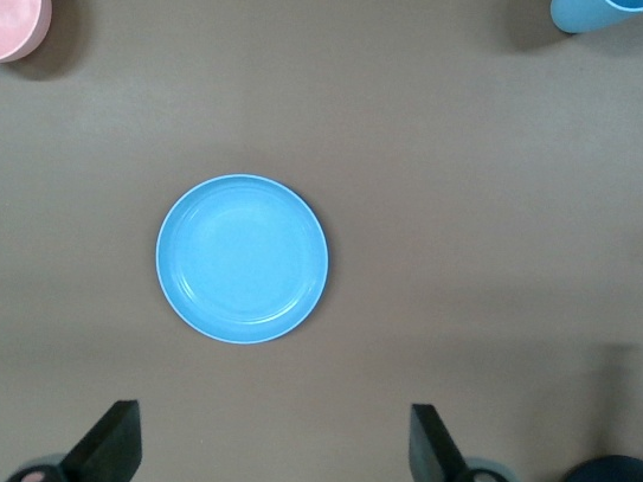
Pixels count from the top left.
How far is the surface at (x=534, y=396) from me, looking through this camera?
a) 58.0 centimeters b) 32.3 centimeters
a) 58.0 centimeters
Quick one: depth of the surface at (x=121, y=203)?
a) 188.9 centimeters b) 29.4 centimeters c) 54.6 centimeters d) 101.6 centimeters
c) 54.6 centimeters
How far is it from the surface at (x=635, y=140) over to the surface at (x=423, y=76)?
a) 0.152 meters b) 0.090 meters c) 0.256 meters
c) 0.256 meters
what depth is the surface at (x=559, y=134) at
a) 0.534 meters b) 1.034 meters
a) 0.534 meters
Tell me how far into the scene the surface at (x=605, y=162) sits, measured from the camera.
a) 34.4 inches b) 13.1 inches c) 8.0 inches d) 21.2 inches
d) 21.2 inches
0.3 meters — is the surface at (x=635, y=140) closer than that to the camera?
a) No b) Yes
a) No
